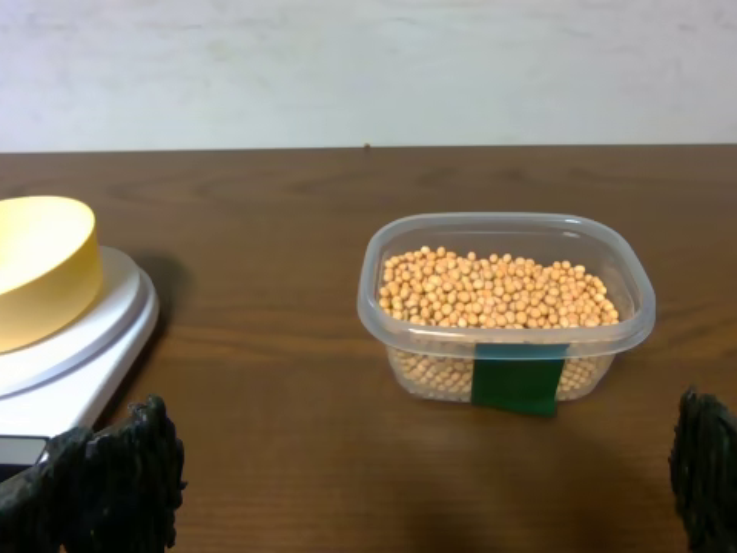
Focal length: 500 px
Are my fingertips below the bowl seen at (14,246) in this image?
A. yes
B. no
A

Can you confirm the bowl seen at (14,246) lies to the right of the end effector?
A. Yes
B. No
B

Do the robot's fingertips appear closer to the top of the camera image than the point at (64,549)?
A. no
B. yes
B

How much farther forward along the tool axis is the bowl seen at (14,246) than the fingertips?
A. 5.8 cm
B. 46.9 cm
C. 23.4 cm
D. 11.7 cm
C

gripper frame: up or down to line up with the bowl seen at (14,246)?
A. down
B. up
A

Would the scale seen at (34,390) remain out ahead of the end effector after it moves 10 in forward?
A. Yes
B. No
B

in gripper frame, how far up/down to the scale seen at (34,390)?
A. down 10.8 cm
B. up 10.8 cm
A

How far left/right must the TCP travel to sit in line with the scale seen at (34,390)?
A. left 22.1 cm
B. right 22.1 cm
A

